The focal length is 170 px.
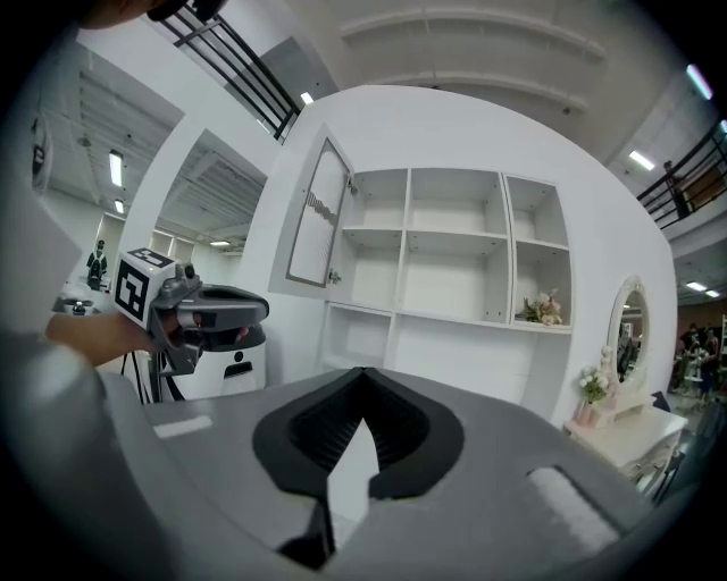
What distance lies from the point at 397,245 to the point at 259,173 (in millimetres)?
1548

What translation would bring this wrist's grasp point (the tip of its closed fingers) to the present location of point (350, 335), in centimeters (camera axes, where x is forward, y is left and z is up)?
(77.5, 6.6, -19.5)

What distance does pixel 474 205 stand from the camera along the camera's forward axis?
74.5 centimetres

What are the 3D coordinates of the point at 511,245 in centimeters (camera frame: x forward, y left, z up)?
(48.9, -52.2, 15.1)

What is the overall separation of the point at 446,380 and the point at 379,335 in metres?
0.389

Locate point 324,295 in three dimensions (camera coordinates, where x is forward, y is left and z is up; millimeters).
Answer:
(651, 155, -28)

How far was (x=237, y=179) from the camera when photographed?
1.622m

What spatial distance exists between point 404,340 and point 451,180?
0.777 metres

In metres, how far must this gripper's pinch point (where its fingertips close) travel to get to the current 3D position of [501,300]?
0.657

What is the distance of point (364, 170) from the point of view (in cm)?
70.7

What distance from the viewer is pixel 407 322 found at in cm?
79.2

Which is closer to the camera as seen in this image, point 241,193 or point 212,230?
point 241,193

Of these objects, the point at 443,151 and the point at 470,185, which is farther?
the point at 443,151

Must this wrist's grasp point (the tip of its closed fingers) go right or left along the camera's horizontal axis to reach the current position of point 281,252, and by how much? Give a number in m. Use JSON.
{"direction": "left", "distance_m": 0.222}

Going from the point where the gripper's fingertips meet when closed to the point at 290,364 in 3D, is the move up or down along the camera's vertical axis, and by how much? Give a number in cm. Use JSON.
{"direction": "down", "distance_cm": 43.4}

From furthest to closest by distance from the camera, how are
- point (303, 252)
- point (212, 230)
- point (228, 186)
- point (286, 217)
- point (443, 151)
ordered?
1. point (212, 230)
2. point (228, 186)
3. point (443, 151)
4. point (303, 252)
5. point (286, 217)

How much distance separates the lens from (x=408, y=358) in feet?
2.529

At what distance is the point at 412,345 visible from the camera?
77.1 centimetres

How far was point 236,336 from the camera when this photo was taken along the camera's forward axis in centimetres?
20.6

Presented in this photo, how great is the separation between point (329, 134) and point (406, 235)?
1.647 feet

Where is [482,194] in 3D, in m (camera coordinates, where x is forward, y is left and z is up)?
(0.677, -0.572, 0.456)

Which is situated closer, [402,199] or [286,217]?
[286,217]

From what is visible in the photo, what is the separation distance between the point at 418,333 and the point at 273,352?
94.0 centimetres

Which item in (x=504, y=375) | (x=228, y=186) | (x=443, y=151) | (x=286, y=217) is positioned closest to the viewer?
(x=286, y=217)

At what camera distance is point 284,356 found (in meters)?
1.010

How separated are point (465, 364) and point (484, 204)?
793 millimetres

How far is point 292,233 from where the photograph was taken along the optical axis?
1.536ft
